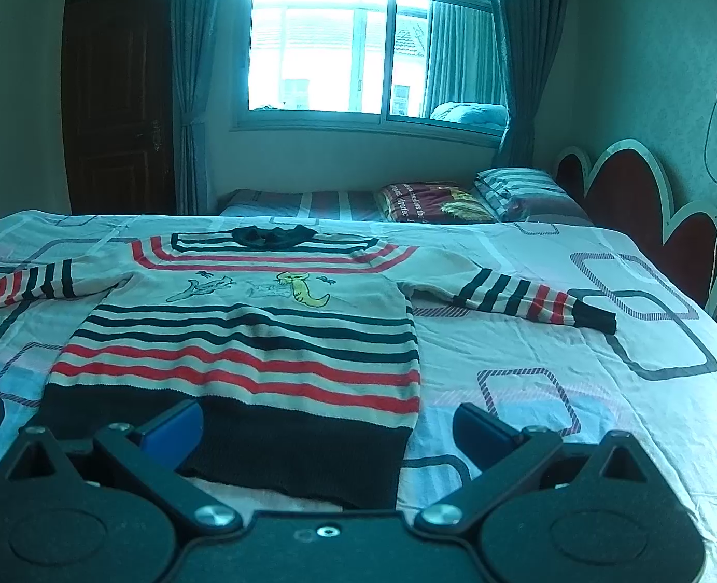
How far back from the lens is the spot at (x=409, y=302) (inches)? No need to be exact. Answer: 21
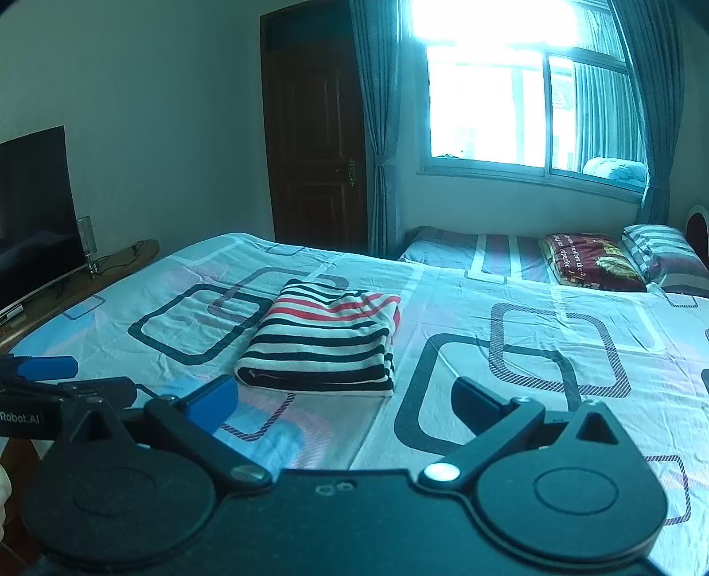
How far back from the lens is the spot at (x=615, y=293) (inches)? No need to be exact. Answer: 24
